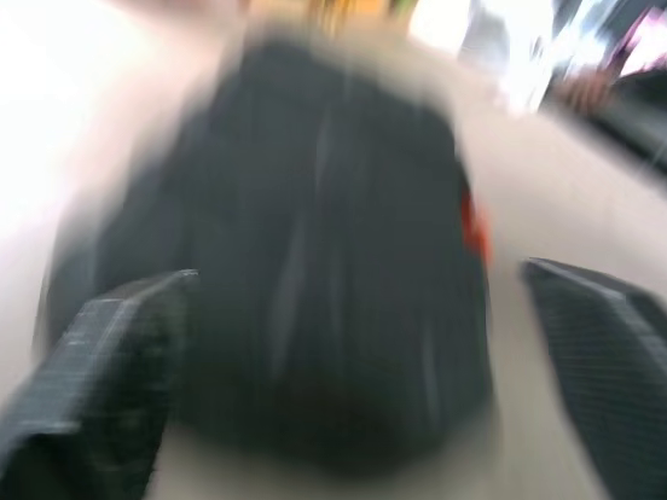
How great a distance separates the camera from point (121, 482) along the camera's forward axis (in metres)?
0.064

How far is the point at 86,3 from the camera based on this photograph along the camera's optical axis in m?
0.320

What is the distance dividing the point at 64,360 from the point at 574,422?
0.268ft

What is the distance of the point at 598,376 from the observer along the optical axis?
0.075m

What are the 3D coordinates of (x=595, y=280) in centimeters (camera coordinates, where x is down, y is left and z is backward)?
(0.5, -4.4, -8.2)

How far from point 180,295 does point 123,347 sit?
0.028 m

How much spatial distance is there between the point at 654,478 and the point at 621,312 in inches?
0.89

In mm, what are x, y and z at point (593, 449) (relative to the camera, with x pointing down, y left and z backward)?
(32, -42, -76)

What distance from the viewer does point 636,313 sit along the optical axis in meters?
0.071

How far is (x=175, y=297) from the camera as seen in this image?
3.48 inches

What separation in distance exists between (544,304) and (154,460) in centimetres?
7.7

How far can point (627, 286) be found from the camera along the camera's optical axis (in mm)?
77

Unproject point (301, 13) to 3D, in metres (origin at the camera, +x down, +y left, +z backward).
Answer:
(-0.214, 0.029, -0.432)

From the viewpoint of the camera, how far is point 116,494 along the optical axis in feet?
0.207

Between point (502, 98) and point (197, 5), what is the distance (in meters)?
0.373

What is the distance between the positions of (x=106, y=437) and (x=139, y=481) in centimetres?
1.4

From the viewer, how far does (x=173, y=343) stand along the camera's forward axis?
87 mm

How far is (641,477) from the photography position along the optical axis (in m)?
0.066
